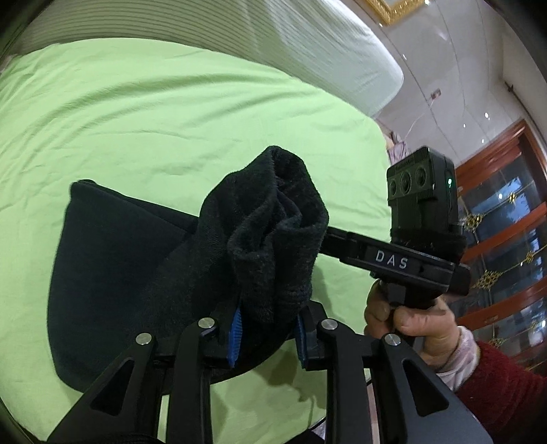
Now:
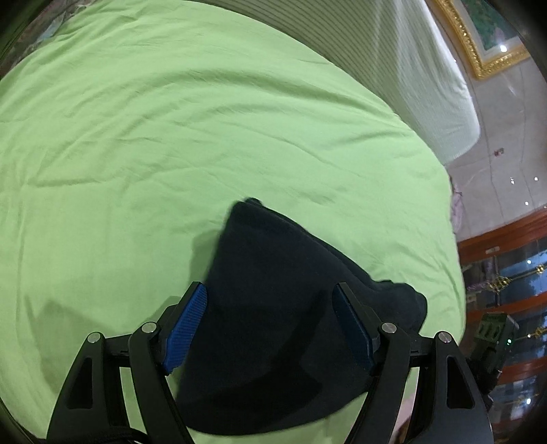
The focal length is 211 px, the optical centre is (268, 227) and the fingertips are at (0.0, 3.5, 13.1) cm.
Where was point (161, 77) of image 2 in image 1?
[46, 116]
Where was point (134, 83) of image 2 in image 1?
[30, 128]
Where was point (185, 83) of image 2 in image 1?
[63, 114]
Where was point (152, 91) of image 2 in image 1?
[41, 130]
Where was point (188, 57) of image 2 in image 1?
[65, 95]
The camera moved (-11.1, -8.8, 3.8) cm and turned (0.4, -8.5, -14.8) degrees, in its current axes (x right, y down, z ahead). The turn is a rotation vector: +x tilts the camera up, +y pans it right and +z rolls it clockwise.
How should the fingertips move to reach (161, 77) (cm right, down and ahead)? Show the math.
Same point in image 1: (46, 116)
Lens distortion: too large to triangulate
Estimated depth ≈ 16.3 cm
Right of the camera ≈ -11.6 cm
Down from the camera ≈ -16.4 cm
Offset = (right, down, depth) - fingertips = (-11.6, -16.4, 16.3) - (0.0, 3.5, 13.1) = (-11.6, -19.9, 3.2) cm
Between the fingers? no
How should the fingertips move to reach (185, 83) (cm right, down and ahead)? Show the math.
Same point in image 1: (63, 114)
Lens distortion: too large to triangulate
Estimated depth ≈ 18.1 cm
Right of the camera ≈ -9.2 cm
Down from the camera ≈ -16.1 cm
Offset = (right, down, depth) - fingertips = (-9.2, -16.1, 18.1) - (0.0, 3.5, 13.1) = (-9.2, -19.6, 5.0) cm
Between the fingers? no
